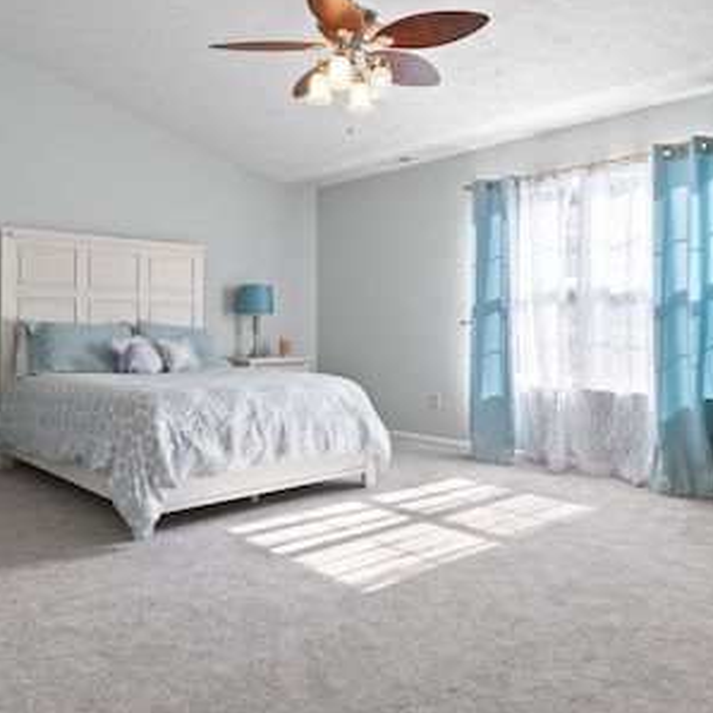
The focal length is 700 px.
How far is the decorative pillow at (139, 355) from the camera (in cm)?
456.4
